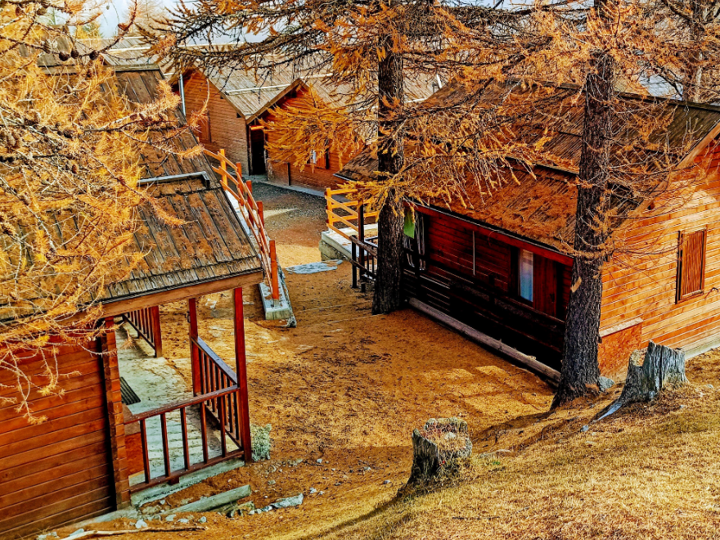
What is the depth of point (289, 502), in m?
8.656
